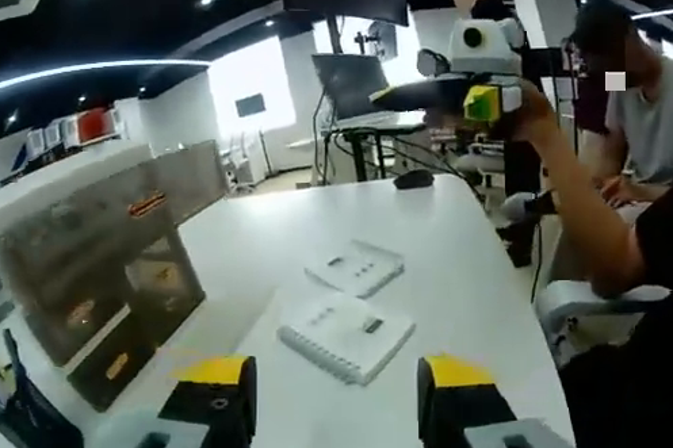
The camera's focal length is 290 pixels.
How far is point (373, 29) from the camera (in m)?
1.54
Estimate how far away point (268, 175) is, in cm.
484.0
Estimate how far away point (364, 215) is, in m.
0.53
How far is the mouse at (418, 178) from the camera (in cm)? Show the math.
Actual size ≈ 9.0 cm
Opposite edges: (394, 182), (432, 177)
Size in the image = √((432 − 394)² + (182 − 177)²) = 38 px
Distance = focal length × actual size / size in the image = 290 × 9.0 / 38 = 68.7 cm
